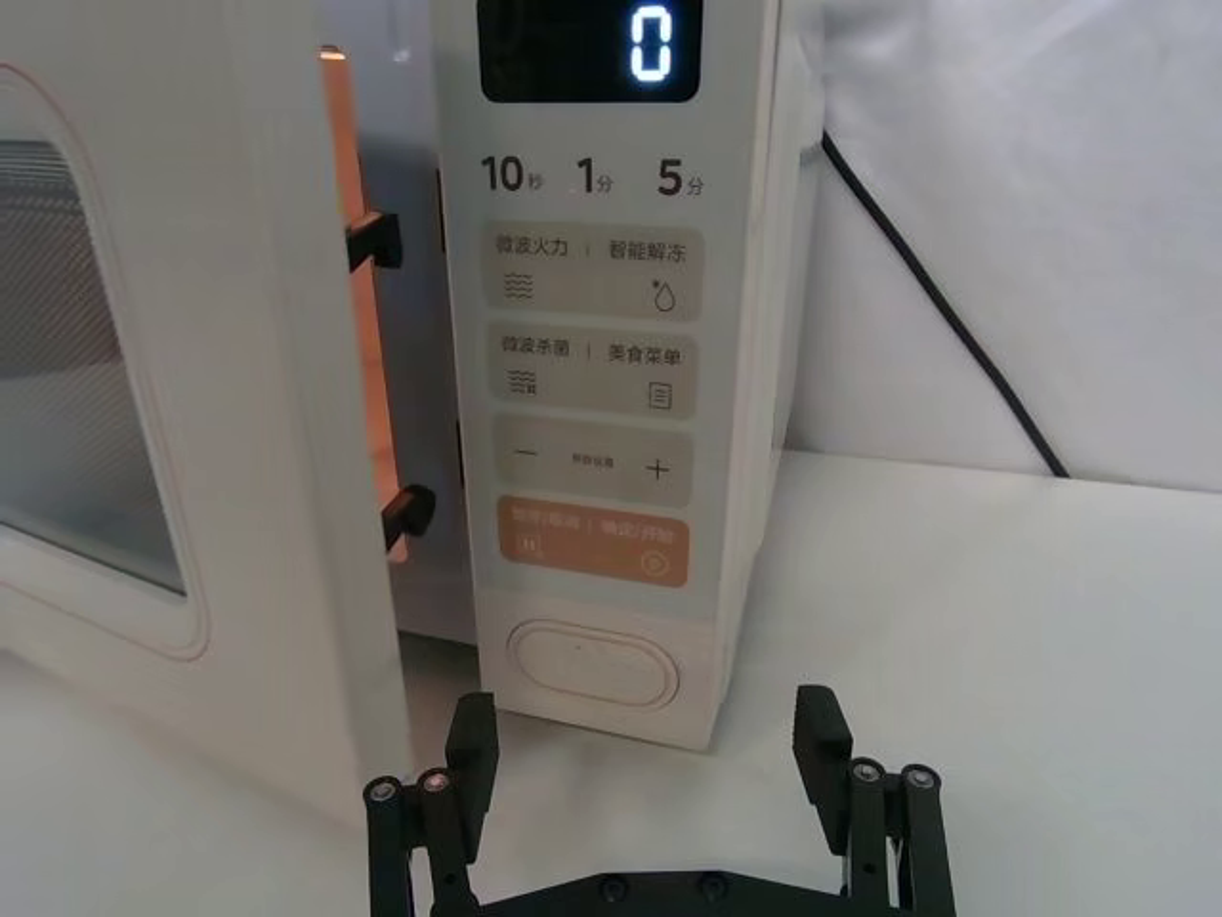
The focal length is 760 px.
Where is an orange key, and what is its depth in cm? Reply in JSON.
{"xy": [596, 539], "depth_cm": 22.5}
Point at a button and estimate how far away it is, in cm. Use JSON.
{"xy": [596, 667], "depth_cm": 24.7}
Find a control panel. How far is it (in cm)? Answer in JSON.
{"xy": [596, 363], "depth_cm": 20.1}
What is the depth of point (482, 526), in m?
0.235
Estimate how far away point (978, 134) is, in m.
0.409
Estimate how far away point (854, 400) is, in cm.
49.8
